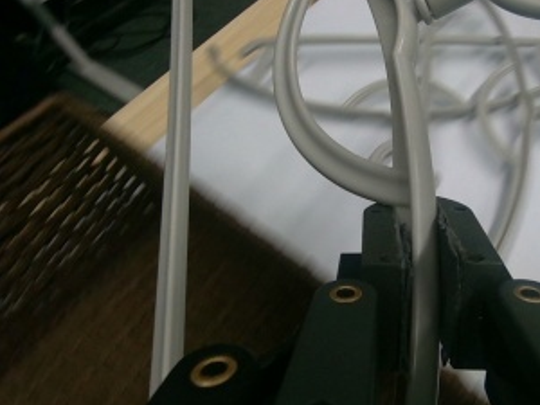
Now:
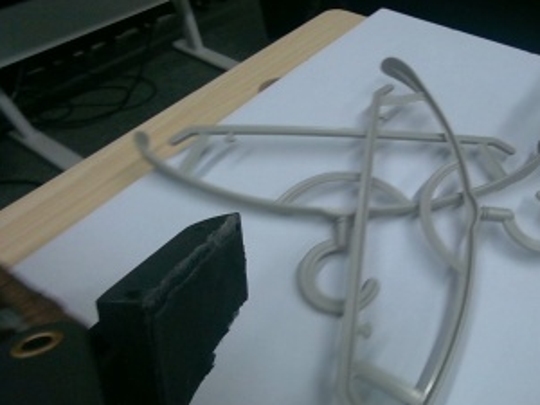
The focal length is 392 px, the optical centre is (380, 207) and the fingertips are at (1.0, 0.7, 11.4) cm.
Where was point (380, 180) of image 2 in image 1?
[437, 85]
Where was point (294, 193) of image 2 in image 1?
[357, 98]
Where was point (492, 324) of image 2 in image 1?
out of view
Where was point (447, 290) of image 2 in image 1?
[502, 182]
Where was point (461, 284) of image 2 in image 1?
[516, 176]
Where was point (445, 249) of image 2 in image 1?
[501, 146]
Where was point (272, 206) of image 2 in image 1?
[338, 110]
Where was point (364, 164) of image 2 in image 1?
[421, 70]
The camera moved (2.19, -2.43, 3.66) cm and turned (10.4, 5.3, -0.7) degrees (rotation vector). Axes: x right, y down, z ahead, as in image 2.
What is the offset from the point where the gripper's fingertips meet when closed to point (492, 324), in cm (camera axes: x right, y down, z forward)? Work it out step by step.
Match in image 1: out of view, so can't triangulate
Depth ≈ 30.1 cm
Right of the camera ≈ 8.7 cm
Down from the camera ≈ 9.1 cm
Offset = (right, down, depth) − fingertips = (8.7, 9.1, 30.1) − (1.0, 0.7, 11.4) = (7.7, 8.4, 18.7) cm
Between the fingers? no
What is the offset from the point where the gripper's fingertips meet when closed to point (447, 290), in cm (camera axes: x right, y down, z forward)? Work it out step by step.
Match in image 1: (502, 182)
Lens distortion: small
With the camera's turn undone = (502, 182) rotated by (-10.4, -5.3, 0.7) degrees = (464, 254)
Shift in y = 254 − 290 = -36 px
Pixels from centre = 254 − 207 = 47 px
Depth = (focal length × move down − pixels from centre × move ahead) ÷ shift = (392 × (-2.43) − 47 × 3.66) ÷ (-36) = (-952.56 − 172.02) ÷ (-36) = -1124.58 ÷ (-36) = 31.2 cm
Right of the camera = (x − centre x) × depth ÷ focal length = (447 − 380) × 31.2 ÷ 392 = 5.3 cm
Down from the camera = (y − centre y) × depth ÷ focal length = (290 − 207) × 31.2 ÷ 392 = 6.6 cm
Offset = (right, down, depth) − fingertips = (5.3, 6.6, 31.2) − (1.0, 0.7, 11.4) = (4.3, 5.9, 19.8) cm
Between the fingers? no
